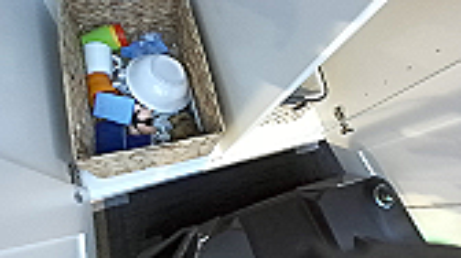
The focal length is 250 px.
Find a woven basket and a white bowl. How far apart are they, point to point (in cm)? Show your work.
Woven basket: pixel (144, 17), depth ≈ 71.3 cm
White bowl: pixel (157, 83), depth ≈ 63.2 cm
Gap across the image ≈ 21.9 cm
Depth gap = 71.3 − 63.2 = 8.1 cm
Total distance = √(gap across the image² + depth gap²) = √(21.9² + 8.1²) = 23.3 cm
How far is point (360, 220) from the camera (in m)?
0.585
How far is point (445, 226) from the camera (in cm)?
63.9
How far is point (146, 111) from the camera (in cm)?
64.6
